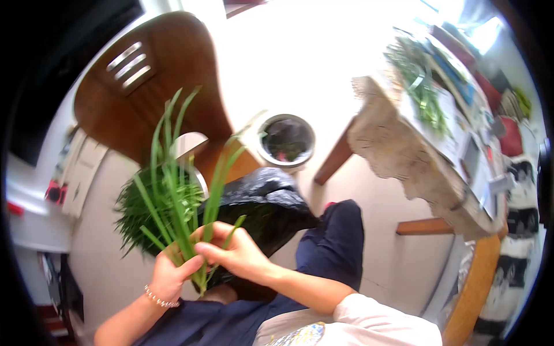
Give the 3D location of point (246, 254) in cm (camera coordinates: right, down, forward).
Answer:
(-4.6, 9.5, 22.3)

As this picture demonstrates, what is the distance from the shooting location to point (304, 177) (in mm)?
1003

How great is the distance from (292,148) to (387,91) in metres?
0.651

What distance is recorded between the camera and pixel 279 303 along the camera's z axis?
1.171ft

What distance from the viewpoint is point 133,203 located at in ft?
1.399

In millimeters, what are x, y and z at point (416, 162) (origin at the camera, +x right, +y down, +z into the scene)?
(297, -48, 303)

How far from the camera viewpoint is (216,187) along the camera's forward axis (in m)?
0.246

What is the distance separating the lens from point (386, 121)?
32.1 cm

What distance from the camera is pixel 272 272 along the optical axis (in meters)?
0.230

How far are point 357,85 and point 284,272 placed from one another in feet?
1.352

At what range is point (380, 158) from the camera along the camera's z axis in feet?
1.323

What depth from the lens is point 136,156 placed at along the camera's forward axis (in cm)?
42.8

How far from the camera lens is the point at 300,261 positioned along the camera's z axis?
0.539 m

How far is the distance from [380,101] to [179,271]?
0.485 m

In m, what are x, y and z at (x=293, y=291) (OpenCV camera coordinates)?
(0.022, 0.173, 0.247)

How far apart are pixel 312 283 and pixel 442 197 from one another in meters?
0.347
